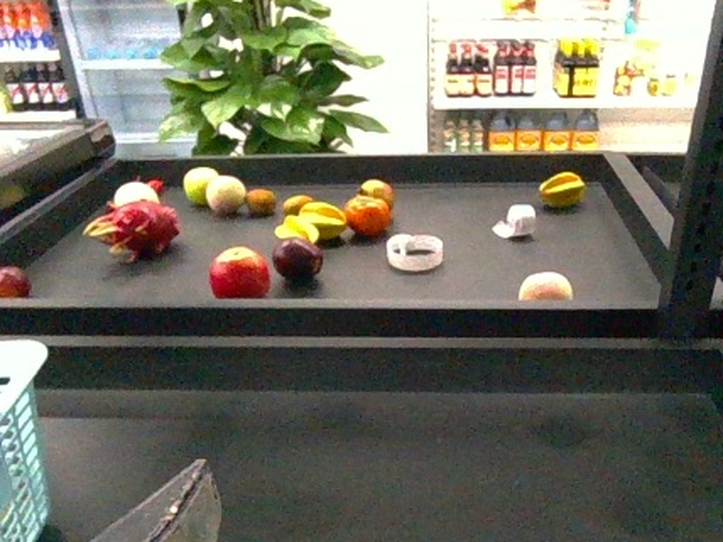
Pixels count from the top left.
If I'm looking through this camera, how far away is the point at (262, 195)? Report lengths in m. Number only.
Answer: 1.500
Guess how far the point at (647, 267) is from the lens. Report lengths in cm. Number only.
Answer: 111.3
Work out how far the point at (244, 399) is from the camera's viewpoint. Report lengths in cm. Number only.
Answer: 86.7
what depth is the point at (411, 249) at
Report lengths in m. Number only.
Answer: 1.204
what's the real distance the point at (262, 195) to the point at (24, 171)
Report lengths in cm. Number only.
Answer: 47.5
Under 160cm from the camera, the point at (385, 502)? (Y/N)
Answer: Y.
